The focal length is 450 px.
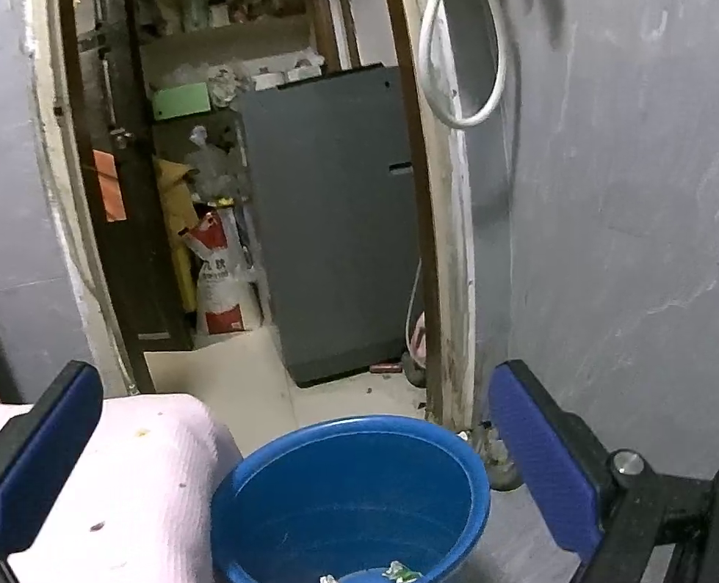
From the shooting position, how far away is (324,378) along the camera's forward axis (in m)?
1.357

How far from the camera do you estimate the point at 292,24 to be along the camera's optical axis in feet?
5.816

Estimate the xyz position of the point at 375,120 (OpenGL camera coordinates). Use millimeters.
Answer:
(51, 448, -1131)

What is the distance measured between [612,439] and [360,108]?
3.153ft

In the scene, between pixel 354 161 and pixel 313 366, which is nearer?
pixel 354 161

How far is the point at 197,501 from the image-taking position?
32.0 cm

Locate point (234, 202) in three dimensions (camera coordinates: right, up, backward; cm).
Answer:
(-48.8, 35.0, -169.7)

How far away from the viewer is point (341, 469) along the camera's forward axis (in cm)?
52.3

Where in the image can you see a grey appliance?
[335,219]

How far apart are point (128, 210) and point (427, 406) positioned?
1185mm

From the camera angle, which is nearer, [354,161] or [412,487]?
[412,487]

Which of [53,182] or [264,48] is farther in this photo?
[264,48]

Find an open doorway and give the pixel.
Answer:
(239, 141)

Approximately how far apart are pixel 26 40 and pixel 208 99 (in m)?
1.192

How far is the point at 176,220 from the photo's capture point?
159.3 centimetres

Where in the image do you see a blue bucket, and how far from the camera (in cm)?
(349,512), 54.4 cm

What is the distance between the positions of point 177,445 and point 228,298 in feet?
4.548

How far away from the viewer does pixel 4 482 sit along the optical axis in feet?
0.185

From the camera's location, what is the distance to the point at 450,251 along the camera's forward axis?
888mm

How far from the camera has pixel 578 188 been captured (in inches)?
25.15
